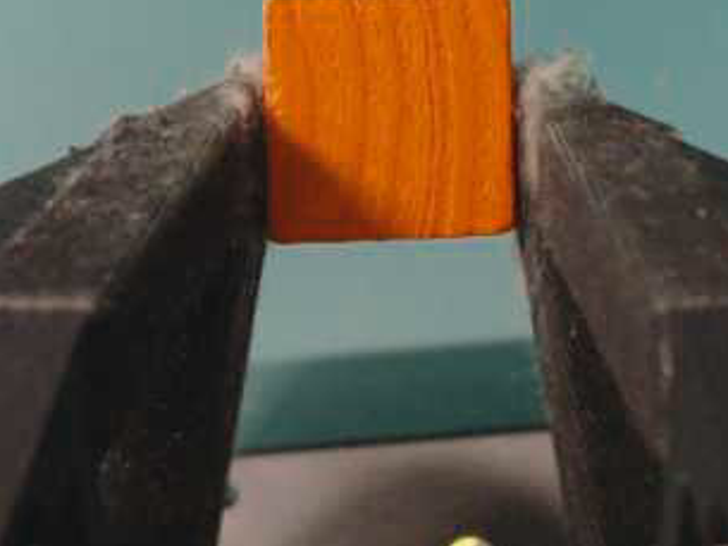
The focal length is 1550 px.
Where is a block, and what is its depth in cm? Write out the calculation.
Location: (387, 113)
Edge pixels: (266, 119), (514, 110)
Span in pixels = √((514 - 266)² + (119 - 110)²) = 248 px
Actual span ≈ 2.4 cm
Depth = focal length × actual span / span in pixels = 1550 × 2.4 / 248 = 15.0 cm
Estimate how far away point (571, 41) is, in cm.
31.3
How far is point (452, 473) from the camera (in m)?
0.278
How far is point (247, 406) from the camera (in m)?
0.311
